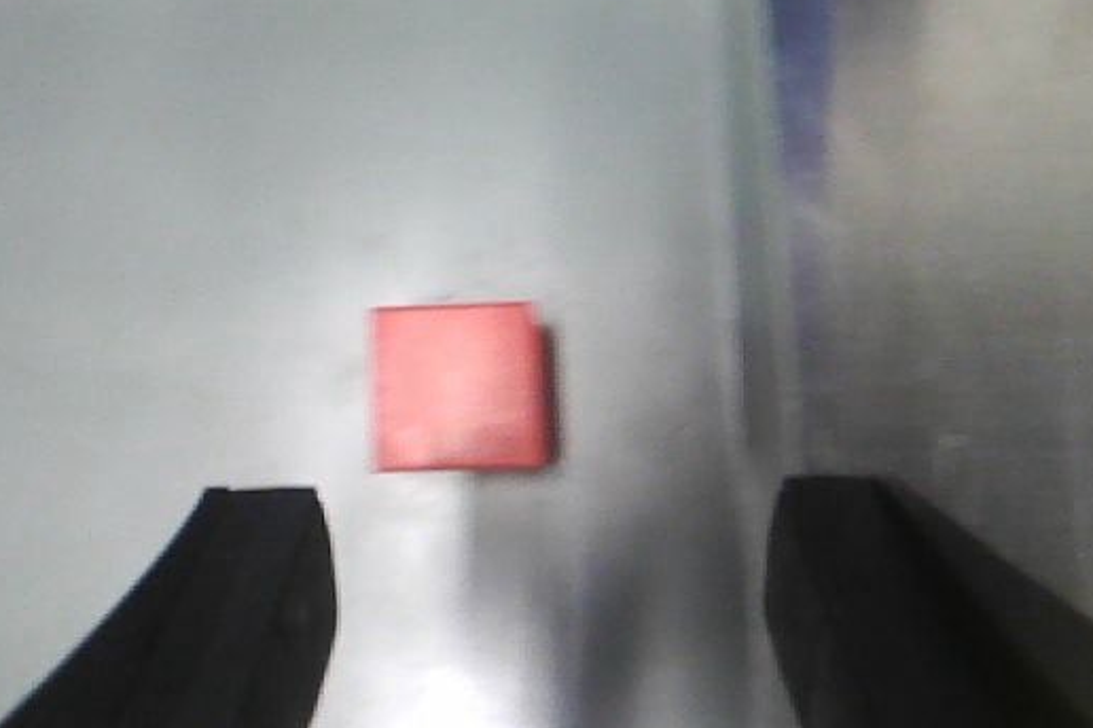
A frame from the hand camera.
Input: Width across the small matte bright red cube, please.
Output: ~3.5 cm
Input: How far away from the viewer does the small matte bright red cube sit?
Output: ~21.5 cm
